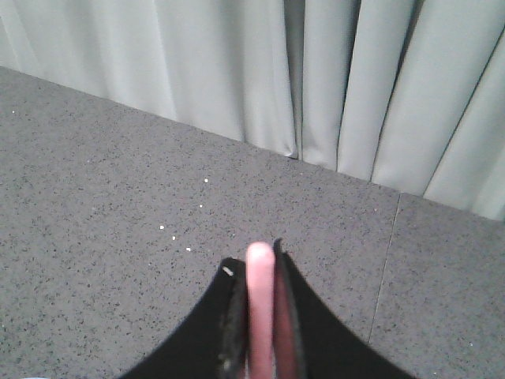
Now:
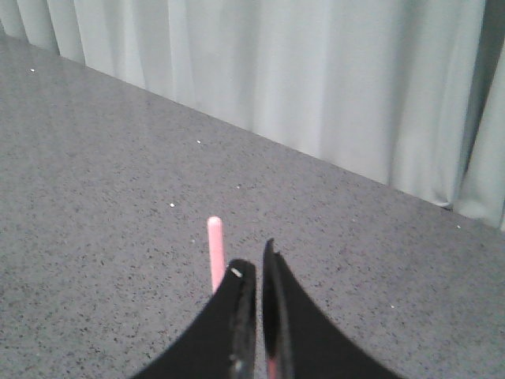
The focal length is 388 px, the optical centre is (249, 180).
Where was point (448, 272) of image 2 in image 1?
[287, 217]
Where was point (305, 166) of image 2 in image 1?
[163, 132]
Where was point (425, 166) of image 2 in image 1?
[270, 120]
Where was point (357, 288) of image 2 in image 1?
[202, 246]
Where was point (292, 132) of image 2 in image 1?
[147, 97]
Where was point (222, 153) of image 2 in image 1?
[72, 126]
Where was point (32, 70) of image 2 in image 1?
out of view
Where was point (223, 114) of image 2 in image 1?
[75, 82]
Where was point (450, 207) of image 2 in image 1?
[296, 156]
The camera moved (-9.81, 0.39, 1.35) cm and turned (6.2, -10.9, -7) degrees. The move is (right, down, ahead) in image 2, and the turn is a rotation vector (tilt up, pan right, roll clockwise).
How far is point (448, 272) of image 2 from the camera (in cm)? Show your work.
Match in image 1: (287, 217)
Lens distortion: small
Without the rotation = (287, 217) rotated by (-6.2, 10.9, 7) degrees = (357, 272)
Disparity in x = 357 − 448 = -91 px
Pixels from centre = 357 − 249 = 108 px
Depth = (focal length × move right − pixels from centre × move ahead) / disparity = (388 × (-9.81) − 108 × 1.35) / (-91) = (-3806.28 − 145.8) / (-91) = -3952.08 / (-91) = 43.4 cm
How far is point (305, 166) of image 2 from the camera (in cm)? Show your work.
Match in image 1: (163, 132)
Lens distortion: small
Without the rotation = (163, 132) rotated by (-6.2, 10.9, 7) degrees = (242, 169)
Disparity in x = 242 − 305 = -63 px
Pixels from centre = 242 − 249 = -7 px
Depth = (focal length × move right − pixels from centre × move ahead) / disparity = (388 × (-9.81) − (-7) × 1.35) / (-63) = (-3806.28 − (-9.45)) / (-63) = -3796.83 / (-63) = 60.3 cm
